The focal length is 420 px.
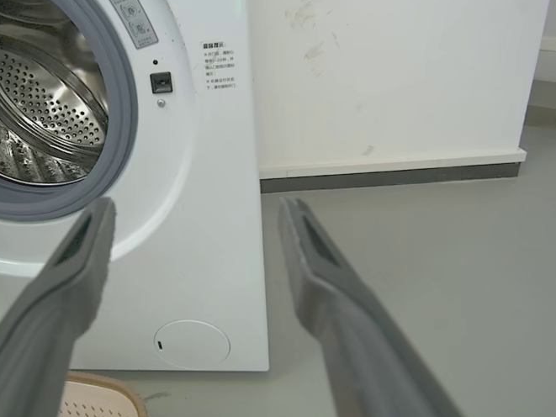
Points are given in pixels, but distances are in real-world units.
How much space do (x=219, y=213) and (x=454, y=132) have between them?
0.830 m

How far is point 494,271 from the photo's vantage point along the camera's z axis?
35.81 inches

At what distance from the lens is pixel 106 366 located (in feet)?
2.112

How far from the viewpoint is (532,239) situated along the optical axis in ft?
3.269

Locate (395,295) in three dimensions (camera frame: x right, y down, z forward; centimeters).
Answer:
(21.4, 16.2, 85.3)

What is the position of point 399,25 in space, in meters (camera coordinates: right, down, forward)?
(0.266, -0.413, 0.984)

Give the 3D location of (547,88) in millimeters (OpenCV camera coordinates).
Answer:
(885, -405, 1557)

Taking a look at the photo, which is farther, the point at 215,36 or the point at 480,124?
the point at 480,124

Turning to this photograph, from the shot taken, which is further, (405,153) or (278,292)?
(405,153)

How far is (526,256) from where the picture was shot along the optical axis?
94.4cm

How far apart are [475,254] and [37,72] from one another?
0.977 meters

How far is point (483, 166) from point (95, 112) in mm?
976

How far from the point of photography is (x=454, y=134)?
113.5 cm

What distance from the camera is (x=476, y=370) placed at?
0.717m

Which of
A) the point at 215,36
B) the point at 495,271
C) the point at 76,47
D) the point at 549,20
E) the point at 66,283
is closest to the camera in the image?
the point at 66,283

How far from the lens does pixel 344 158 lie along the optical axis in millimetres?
1142

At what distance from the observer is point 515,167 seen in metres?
1.203

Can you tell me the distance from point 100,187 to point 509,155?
106.0 centimetres

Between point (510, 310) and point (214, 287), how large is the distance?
1.814ft

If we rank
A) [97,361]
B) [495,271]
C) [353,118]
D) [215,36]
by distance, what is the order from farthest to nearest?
[353,118] > [495,271] > [97,361] > [215,36]

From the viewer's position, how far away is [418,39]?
1.004m

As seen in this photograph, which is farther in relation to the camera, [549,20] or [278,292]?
[549,20]

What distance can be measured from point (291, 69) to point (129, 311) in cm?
69.5
